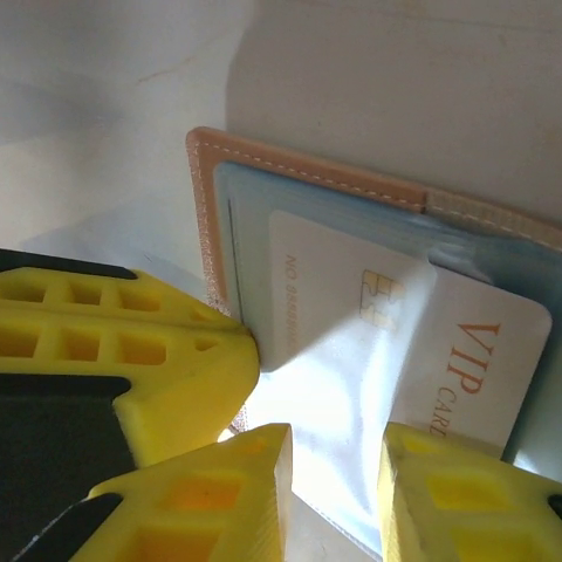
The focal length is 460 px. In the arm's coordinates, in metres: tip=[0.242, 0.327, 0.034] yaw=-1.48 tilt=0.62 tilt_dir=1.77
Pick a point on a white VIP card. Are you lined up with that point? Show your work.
White VIP card: pixel (477, 353)
Going straight down, the gripper lands at: (367, 408)
Error right in the image ≈ 0.020 m
Error up in the image ≈ 0.026 m
Image right, in the arm's axes = (cos(yaw), sin(yaw)) = (cos(-1.48), sin(-1.48)) = (0.091, -0.996)
Image up, in the arm's axes = (-sin(yaw), cos(yaw)) = (0.996, 0.091)
Move = error right × image right + error up × image up = 0.020 × (0.091, -0.996) + 0.026 × (0.996, 0.091) = (0.028, -0.018) m
Target = tip + move = (0.242, 0.327) + (0.028, -0.018) = (0.270, 0.309) m
Distance to move = √(0.028² + (-0.018)²) = 0.033 m
Lined up (within 0.02 m)? 0.033 ≥ 0.02, so no
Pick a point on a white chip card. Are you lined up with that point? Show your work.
White chip card: pixel (330, 309)
Going straight down, the gripper lands at: (367, 408)
Error right in the image ≈ -0.011 m
Error up in the image ≈ 0.022 m
Image right, in the arm's axes = (cos(yaw), sin(yaw)) = (cos(-1.48), sin(-1.48)) = (0.091, -0.996)
Image up, in the arm's axes = (-sin(yaw), cos(yaw)) = (0.996, 0.091)
Move = error right × image right + error up × image up = -0.011 × (0.091, -0.996) + 0.022 × (0.996, 0.091) = (0.021, 0.013) m
Target = tip + move = (0.242, 0.327) + (0.021, 0.013) = (0.263, 0.340) m
Distance to move = √(0.021² + 0.013²) = 0.025 m
Lined up (within 0.02 m)? 0.025 ≥ 0.02, so no
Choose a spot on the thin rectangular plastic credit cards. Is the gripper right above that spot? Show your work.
Thin rectangular plastic credit cards: pixel (401, 340)
Going straight down, the gripper lands at: (367, 408)
Error right in the image ≈ 0.006 m
Error up in the image ≈ 0.022 m
Image right, in the arm's axes = (cos(yaw), sin(yaw)) = (cos(-1.48), sin(-1.48)) = (0.091, -0.996)
Image up, in the arm's axes = (-sin(yaw), cos(yaw)) = (0.996, 0.091)
Move = error right × image right + error up × image up = 0.006 × (0.091, -0.996) + 0.022 × (0.996, 0.091) = (0.022, -0.004) m
Target = tip + move = (0.242, 0.327) + (0.022, -0.004) = (0.264, 0.323) m
Distance to move = √(0.022² + (-0.004)²) = 0.022 m
Lined up (within 0.02 m)? 0.022 ≥ 0.02, so no
